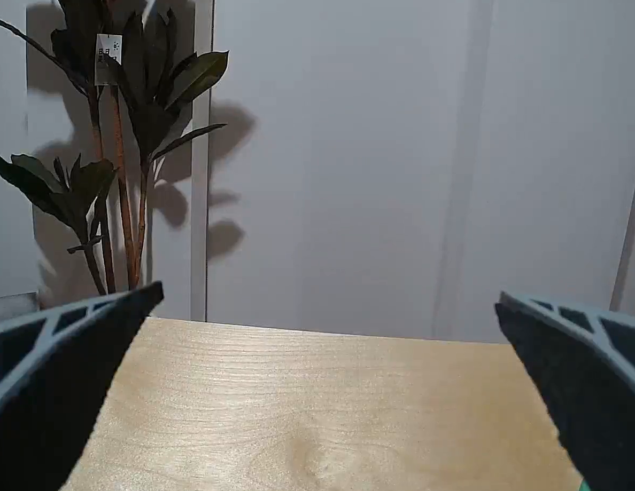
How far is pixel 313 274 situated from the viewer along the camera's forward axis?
179.3 cm

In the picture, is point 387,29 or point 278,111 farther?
point 278,111

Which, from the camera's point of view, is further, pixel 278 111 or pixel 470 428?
pixel 278 111

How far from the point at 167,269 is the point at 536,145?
1145mm

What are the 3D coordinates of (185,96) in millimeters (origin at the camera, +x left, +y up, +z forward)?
(355, 385, 1340)

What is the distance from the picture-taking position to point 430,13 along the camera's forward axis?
1458 mm

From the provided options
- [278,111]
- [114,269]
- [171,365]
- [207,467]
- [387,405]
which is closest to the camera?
[207,467]

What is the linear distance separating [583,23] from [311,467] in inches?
54.00

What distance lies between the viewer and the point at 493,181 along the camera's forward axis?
145.9cm

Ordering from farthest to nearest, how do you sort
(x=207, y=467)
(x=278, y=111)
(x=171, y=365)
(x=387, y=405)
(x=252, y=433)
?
(x=278, y=111) → (x=171, y=365) → (x=387, y=405) → (x=252, y=433) → (x=207, y=467)

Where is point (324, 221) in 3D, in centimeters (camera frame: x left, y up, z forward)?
(-2.2, 6.9, 172.0)

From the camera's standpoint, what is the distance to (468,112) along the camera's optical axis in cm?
151.6

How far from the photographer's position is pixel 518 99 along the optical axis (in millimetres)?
1370

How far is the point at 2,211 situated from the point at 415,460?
178.5cm

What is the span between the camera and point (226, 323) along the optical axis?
187.4cm

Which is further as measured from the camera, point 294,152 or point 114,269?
point 294,152

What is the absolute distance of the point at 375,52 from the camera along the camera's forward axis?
4.959ft

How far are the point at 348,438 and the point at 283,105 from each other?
1.30m

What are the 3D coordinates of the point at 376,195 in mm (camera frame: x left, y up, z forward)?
(-190, 154, 1677)

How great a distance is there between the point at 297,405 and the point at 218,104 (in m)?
1.30

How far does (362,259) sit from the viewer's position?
5.784 ft

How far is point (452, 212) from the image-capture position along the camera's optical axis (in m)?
1.65

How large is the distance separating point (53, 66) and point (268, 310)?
1039 mm
